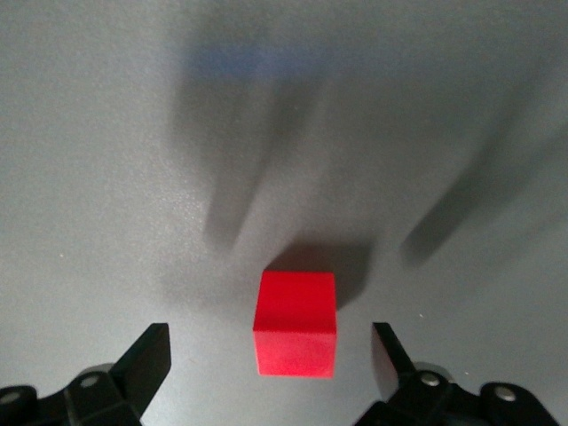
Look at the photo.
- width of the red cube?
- around 0.035 m
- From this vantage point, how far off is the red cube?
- around 0.143 m
